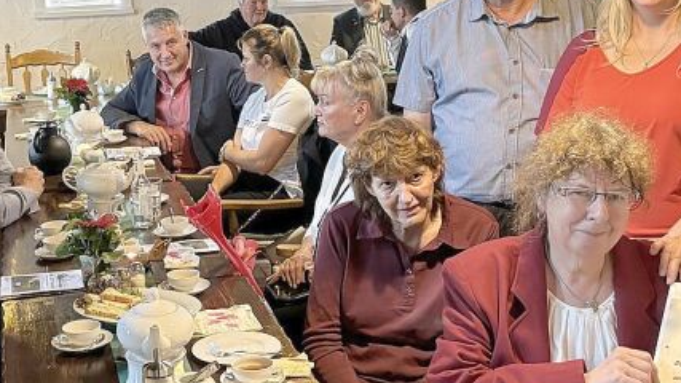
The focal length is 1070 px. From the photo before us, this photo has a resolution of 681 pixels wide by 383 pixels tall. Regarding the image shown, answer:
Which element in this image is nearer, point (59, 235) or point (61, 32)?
point (59, 235)

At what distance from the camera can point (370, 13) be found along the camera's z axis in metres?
7.96

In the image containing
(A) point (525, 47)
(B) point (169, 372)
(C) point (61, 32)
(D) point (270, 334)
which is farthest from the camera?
(C) point (61, 32)

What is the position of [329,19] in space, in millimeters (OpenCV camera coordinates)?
(-103, -1524, 9449)

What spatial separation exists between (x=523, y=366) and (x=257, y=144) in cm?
264

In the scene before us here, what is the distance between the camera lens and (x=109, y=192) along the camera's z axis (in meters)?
3.58

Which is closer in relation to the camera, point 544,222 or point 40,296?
point 544,222

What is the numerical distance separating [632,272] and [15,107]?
536cm

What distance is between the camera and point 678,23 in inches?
103

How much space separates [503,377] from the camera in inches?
81.4

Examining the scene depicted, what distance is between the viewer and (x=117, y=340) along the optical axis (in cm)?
252

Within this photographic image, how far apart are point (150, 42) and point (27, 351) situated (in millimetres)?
2863

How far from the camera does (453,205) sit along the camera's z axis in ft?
9.10

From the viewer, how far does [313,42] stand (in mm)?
9450

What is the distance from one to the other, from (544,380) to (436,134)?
1389 millimetres

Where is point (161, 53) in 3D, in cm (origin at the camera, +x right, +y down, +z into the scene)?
(-87, -67, 515)

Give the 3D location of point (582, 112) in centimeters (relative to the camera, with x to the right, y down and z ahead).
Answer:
(51, -17, 229)

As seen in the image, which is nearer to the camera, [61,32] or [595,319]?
[595,319]

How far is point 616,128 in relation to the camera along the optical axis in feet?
6.85

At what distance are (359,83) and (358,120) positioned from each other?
0.39ft

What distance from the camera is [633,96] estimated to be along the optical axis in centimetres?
259

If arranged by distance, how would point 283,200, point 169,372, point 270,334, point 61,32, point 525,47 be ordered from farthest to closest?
point 61,32 → point 283,200 → point 525,47 → point 270,334 → point 169,372

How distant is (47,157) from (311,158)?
115 centimetres
